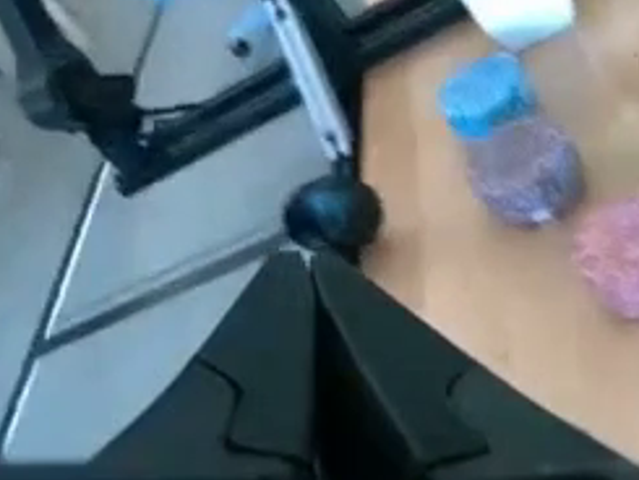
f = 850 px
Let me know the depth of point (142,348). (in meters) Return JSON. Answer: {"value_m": 2.27}
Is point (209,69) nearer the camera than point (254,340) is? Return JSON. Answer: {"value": false}
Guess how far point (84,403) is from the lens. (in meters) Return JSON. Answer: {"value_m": 2.26}
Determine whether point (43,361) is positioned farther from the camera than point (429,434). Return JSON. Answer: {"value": true}
